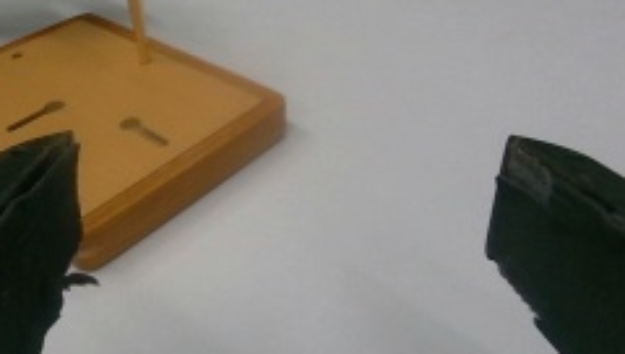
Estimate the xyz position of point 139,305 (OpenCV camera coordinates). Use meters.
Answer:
(-0.062, 0.046, 0.199)

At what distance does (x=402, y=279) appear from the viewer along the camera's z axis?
8.41 inches

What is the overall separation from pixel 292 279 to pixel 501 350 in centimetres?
7.1

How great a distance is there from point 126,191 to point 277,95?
88 millimetres

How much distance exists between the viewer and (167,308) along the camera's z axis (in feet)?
0.65

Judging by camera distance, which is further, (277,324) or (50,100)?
(50,100)

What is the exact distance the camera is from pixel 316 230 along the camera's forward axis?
231mm

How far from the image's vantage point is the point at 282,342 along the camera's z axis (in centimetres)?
19.1

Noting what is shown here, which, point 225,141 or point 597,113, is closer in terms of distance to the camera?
point 225,141

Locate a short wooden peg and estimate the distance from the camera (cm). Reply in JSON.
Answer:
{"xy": [139, 27], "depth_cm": 28.9}

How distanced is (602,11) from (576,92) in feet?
0.36

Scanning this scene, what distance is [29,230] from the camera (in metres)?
0.07

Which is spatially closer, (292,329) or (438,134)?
(292,329)

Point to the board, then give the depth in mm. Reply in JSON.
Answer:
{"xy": [97, 108], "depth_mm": 258}

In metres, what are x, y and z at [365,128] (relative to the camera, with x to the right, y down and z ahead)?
(0.025, -0.024, 0.284)

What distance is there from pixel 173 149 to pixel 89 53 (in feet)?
0.36

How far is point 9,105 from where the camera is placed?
0.849 feet

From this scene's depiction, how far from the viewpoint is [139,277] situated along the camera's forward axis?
20.8cm

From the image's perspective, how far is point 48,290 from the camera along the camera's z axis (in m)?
0.08
